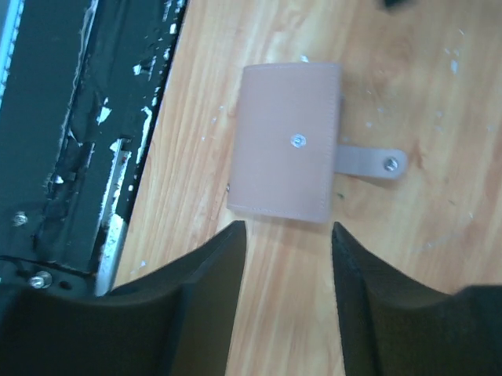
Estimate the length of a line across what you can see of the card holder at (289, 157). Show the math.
True size ~ 12.1 cm
Opposite edges: (235, 133), (402, 151)
Apparent size = sqrt((402 - 235)**2 + (151 - 133)**2) = 168 px
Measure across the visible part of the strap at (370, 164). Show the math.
True size ~ 2.2 cm
Opposite edges: (370, 177), (372, 148)
Apparent size = sqrt((372 - 370)**2 + (177 - 148)**2) = 29 px
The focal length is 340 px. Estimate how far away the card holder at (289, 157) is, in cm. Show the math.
Distance from the camera = focal length * true size / apparent size = 340 * 12.1 / 168 = 24.5 cm
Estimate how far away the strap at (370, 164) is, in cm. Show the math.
Distance from the camera = focal length * true size / apparent size = 340 * 2.2 / 29 = 25.8 cm
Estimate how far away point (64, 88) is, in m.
0.261
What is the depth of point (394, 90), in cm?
26.0
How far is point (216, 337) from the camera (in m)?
0.102
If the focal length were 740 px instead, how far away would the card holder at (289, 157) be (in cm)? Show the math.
Distance from the camera = focal length * true size / apparent size = 740 * 12.1 / 168 = 53.3 cm
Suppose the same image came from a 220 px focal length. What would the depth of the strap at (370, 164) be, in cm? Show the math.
Distance from the camera = focal length * true size / apparent size = 220 * 2.2 / 29 = 16.7 cm
